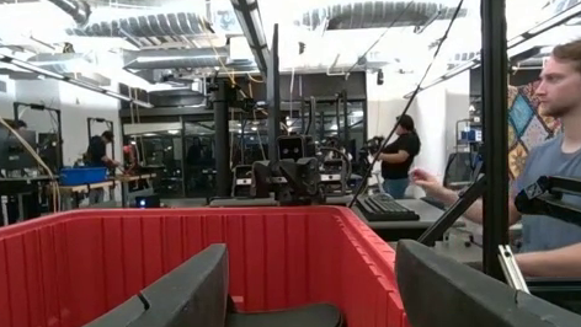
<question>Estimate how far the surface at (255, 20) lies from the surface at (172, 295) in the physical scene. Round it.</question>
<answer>3.8 metres</answer>
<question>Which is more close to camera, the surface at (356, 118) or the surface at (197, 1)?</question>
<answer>The surface at (197, 1)</answer>
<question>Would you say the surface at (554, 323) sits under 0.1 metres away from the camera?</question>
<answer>Yes</answer>
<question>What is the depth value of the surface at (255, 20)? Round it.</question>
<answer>3.6 metres</answer>
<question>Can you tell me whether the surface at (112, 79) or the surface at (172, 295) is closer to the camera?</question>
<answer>The surface at (172, 295)</answer>
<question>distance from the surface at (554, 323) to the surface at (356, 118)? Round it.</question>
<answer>5.9 metres</answer>
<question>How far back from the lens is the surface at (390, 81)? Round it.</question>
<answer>5.8 metres</answer>
